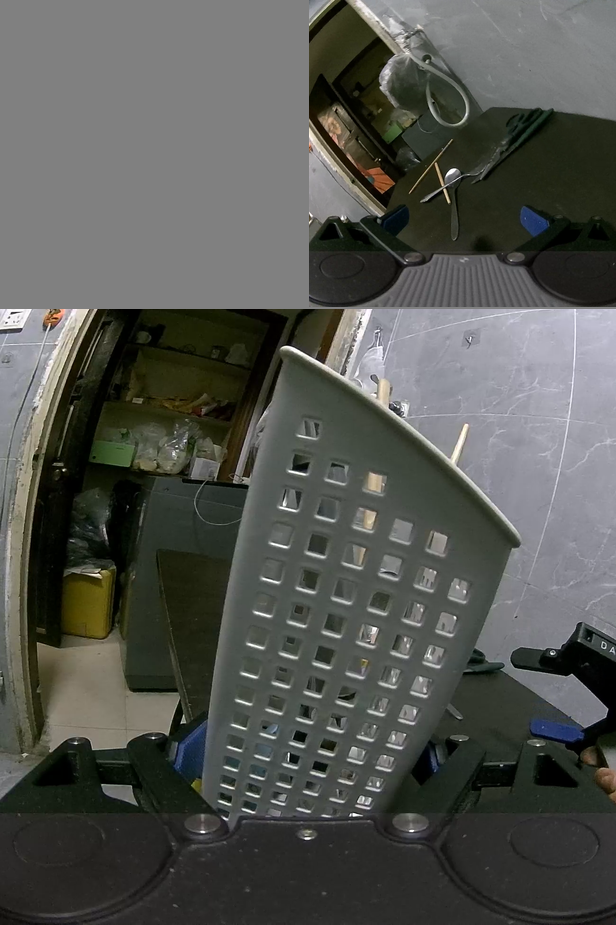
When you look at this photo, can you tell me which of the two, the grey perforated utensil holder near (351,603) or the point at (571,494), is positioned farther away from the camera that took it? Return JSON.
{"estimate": "point at (571,494)"}
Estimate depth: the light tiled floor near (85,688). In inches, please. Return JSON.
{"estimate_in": 47.4}
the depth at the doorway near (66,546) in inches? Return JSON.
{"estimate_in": 52.3}
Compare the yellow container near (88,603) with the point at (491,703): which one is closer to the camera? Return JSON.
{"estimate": "point at (491,703)"}
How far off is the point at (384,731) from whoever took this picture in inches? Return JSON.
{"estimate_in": 4.0}
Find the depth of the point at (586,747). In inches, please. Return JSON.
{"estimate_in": 9.6}
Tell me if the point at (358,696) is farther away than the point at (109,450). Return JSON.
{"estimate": false}
